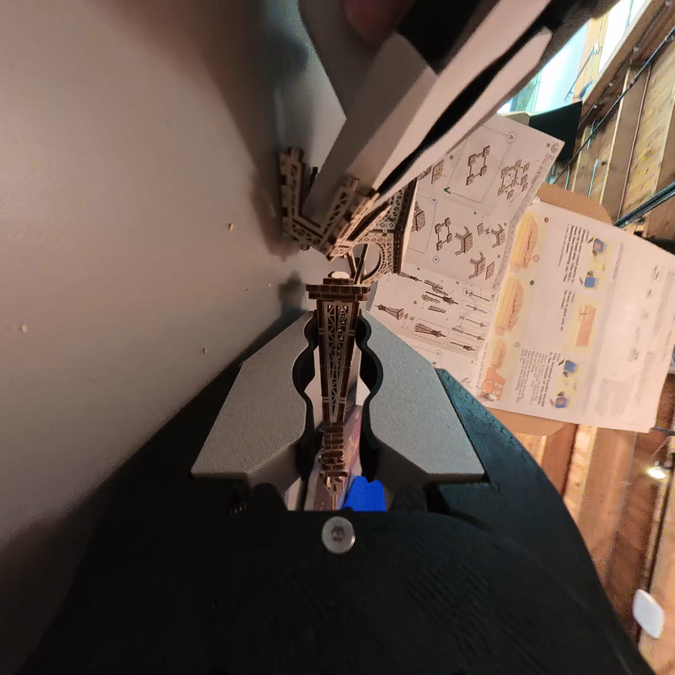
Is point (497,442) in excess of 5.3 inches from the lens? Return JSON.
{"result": false}

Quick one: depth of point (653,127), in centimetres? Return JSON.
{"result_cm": 417.1}

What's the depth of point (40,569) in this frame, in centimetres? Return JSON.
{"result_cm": 5.4}

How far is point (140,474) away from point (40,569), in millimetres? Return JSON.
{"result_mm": 21}

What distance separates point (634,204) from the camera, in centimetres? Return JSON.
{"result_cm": 425.7}

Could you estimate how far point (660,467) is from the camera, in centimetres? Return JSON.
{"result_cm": 286.8}

